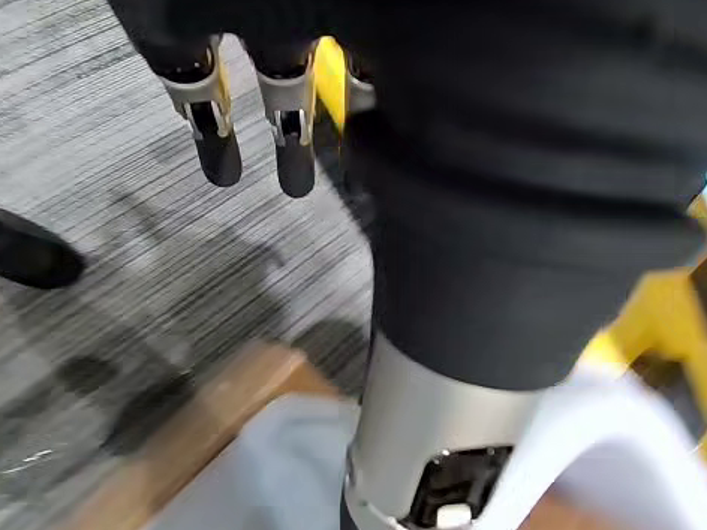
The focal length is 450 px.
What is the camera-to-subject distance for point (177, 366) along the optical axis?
55.7 centimetres

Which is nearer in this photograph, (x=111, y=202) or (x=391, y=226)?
(x=391, y=226)

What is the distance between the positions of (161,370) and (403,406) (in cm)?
53.3

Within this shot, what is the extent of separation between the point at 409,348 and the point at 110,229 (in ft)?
1.870

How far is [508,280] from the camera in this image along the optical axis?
0.227ft

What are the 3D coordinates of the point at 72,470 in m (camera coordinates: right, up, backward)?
(-0.322, -0.236, -0.500)

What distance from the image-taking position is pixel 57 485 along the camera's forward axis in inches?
19.32

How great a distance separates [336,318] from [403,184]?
577 millimetres

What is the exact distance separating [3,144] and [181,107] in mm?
529

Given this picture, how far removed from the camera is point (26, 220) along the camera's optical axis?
1.733 ft

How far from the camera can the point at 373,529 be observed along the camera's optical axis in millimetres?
105

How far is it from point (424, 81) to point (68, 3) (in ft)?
2.335

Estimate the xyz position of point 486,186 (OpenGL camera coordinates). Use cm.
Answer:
(1.9, 1.1, -6.5)

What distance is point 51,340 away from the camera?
0.518 m

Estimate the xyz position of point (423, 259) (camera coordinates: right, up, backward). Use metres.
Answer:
(0.011, 0.001, -0.073)

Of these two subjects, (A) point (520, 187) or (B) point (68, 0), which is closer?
(A) point (520, 187)

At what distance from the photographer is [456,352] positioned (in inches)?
3.06

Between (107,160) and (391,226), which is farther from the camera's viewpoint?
(107,160)

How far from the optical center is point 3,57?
0.557 metres

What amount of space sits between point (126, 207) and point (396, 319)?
0.571 metres

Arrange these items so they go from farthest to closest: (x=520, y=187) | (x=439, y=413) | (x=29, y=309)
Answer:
(x=29, y=309) > (x=439, y=413) > (x=520, y=187)

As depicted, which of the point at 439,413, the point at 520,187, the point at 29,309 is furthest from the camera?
the point at 29,309

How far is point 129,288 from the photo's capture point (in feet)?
1.817
